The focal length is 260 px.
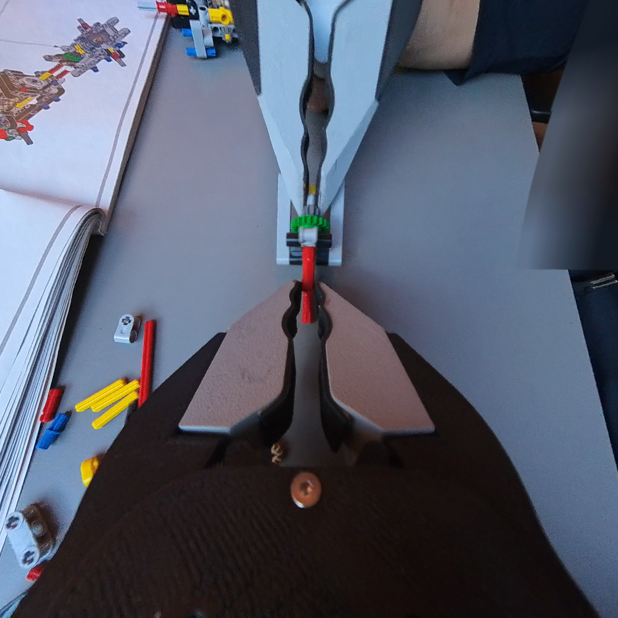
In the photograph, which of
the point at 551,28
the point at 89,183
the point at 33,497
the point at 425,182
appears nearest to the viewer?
the point at 33,497

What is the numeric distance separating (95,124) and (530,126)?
375 mm

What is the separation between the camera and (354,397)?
0.236 feet

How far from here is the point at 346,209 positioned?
19.4 cm

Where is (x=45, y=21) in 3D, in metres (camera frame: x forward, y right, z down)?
(0.215, -0.218, -0.238)

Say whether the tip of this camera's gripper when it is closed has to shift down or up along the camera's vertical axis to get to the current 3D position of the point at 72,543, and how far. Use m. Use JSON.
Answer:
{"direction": "down", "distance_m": 0.057}

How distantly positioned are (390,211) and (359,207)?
0.02 meters

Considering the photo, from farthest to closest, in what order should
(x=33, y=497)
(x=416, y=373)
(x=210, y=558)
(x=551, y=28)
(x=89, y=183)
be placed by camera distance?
(x=551, y=28), (x=89, y=183), (x=33, y=497), (x=416, y=373), (x=210, y=558)

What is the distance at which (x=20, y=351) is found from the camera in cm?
12.8

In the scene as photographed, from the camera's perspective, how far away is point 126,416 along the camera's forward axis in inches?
5.12

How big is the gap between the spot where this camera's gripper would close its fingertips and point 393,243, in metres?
0.08

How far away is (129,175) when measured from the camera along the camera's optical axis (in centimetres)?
18.3

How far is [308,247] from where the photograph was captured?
14.4 cm

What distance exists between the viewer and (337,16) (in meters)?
0.12

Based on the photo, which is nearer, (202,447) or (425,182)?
(202,447)

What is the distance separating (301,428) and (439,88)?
328 mm

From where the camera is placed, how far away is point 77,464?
0.13 metres

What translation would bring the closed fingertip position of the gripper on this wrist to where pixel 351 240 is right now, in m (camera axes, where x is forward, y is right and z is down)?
(0.034, 0.031, -0.034)

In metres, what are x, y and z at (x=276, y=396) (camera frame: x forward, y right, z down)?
(0.072, -0.009, 0.024)

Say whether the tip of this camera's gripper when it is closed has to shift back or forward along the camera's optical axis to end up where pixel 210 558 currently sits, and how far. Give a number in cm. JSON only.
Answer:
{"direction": "back", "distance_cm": 11.0}

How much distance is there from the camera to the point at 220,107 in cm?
21.2

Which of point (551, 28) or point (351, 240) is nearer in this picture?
point (351, 240)

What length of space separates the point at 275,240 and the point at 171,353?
0.10 m

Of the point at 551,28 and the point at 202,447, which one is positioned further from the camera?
the point at 551,28

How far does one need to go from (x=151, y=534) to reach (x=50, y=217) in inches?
7.09

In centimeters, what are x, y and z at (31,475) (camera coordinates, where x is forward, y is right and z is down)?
(12.3, -13.1, 7.9)

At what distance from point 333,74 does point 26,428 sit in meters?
0.23
